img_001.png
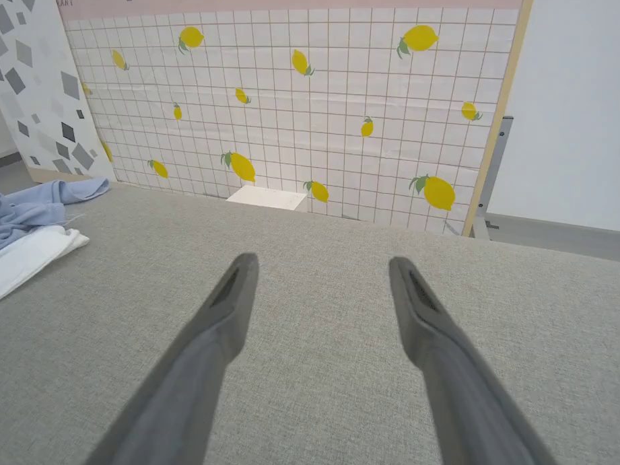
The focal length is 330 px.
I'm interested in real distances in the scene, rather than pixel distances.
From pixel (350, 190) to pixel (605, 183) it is 70.7 centimetres.
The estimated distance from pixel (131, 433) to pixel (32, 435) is 24.0 centimetres.
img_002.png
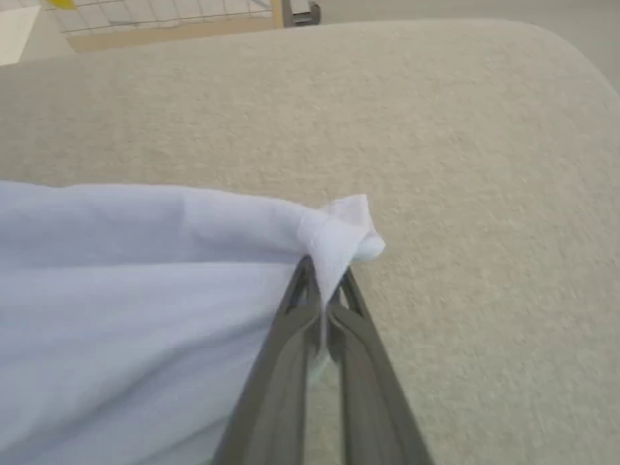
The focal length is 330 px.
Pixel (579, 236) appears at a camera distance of 20.5 centimetres.
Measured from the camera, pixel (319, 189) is 21.0 centimetres away.
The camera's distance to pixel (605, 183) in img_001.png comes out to 89.8 centimetres.
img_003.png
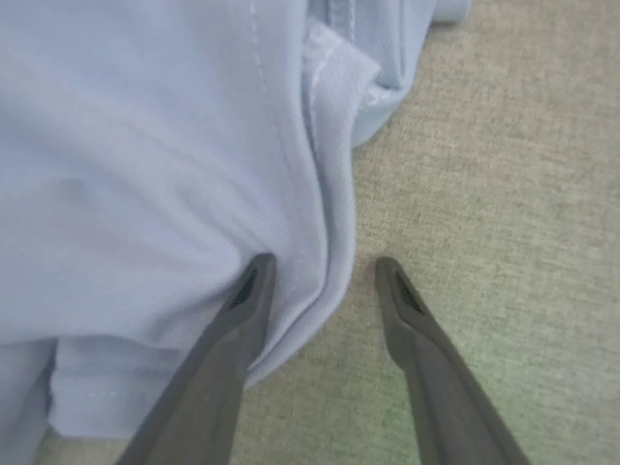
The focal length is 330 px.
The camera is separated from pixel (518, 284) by 9.6 centimetres.
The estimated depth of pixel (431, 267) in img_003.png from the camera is 9.9 centimetres.
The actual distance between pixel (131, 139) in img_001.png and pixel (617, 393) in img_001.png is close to 132.4 centimetres.
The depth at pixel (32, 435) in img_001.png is 21.1 centimetres.
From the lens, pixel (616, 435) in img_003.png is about 9.1 centimetres away.
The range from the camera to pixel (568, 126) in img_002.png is 24.1 centimetres.
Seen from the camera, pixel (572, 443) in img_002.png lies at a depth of 16.0 centimetres.
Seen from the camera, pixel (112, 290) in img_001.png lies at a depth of 32.4 centimetres.
